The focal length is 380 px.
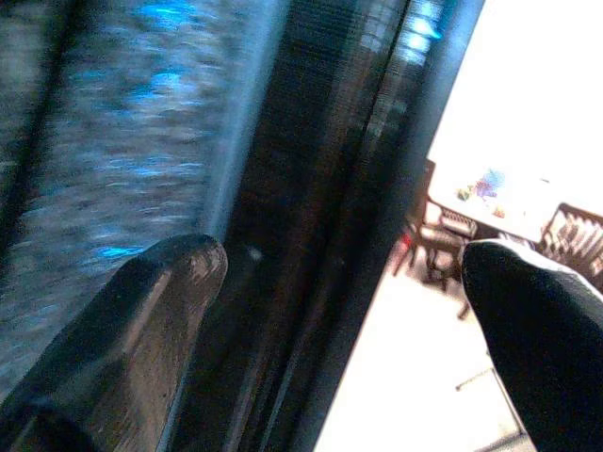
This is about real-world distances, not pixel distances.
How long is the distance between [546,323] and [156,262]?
0.237ft

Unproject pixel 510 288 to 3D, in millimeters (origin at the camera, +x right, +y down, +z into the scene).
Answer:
(44, 14, 80)

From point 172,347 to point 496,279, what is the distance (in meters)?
0.070

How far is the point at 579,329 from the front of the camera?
62mm

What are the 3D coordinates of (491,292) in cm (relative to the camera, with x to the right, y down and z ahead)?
(4.3, 1.6, 8.7)

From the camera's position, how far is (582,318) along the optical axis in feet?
0.204

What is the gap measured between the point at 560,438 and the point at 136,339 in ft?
0.233

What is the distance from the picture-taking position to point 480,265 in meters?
0.093

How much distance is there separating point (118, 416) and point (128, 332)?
1.2 centimetres

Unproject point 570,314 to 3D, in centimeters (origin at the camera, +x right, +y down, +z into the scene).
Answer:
(4.6, 1.6, 6.4)

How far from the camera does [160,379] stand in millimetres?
67

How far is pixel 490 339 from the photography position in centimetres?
8.6

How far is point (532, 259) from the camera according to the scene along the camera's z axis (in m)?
0.079

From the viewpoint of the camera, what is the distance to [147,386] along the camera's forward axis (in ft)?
0.202

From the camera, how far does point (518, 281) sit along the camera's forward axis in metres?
0.078

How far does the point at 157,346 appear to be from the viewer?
0.064m
